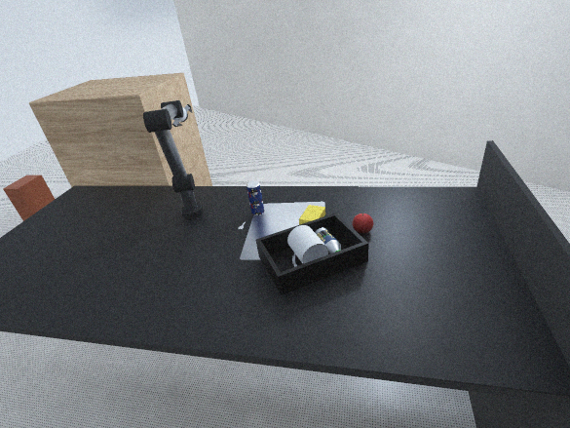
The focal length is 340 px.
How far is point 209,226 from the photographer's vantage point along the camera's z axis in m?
1.359

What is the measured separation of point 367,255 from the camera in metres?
1.077

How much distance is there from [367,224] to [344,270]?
201 millimetres

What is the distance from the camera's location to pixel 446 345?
818 mm

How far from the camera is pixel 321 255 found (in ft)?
3.544

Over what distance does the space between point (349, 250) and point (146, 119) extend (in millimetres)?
765

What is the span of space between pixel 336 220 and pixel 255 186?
34.1 cm

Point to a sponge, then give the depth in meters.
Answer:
[312,214], 1.284 meters

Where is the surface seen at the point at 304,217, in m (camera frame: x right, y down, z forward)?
(0.072, 0.015, 1.268)

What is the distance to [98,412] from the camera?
1.537m

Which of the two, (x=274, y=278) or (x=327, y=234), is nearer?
(x=274, y=278)

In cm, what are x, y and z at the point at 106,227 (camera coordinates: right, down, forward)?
(-74.6, 5.8, 143.8)

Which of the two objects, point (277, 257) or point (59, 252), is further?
point (59, 252)

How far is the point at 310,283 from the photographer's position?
1034 mm

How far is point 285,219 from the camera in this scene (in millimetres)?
1341

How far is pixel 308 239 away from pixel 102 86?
1623 millimetres

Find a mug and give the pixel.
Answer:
(304, 242)

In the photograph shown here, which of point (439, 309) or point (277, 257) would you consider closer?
point (439, 309)

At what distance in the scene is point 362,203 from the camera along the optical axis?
138.1 centimetres

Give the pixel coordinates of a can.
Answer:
[255,198]
